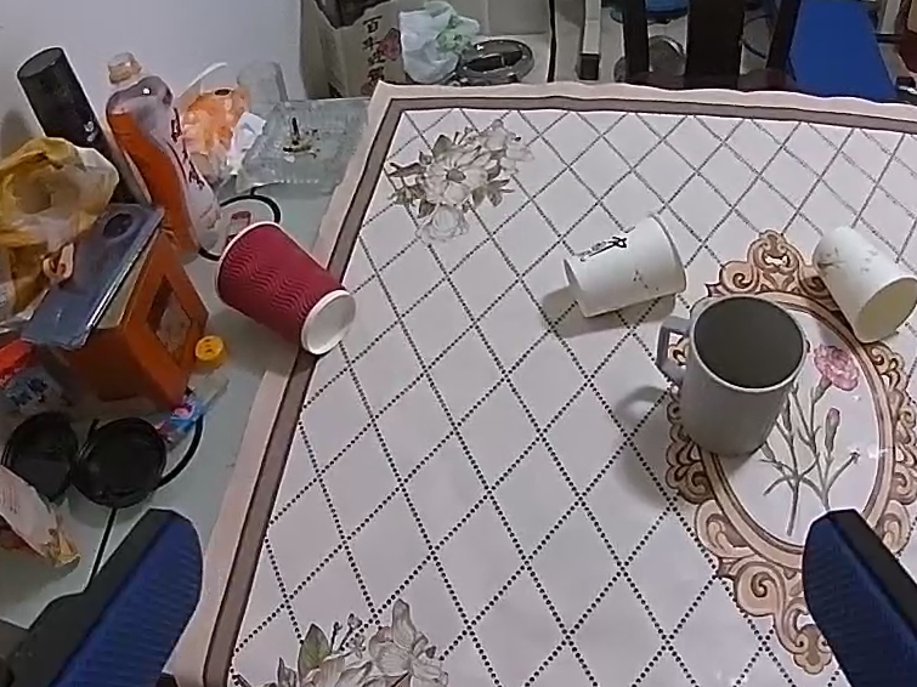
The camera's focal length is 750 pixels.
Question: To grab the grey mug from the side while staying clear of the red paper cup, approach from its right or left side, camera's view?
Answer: right

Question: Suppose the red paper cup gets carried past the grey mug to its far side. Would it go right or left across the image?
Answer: right

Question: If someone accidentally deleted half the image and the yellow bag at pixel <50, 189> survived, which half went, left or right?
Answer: right

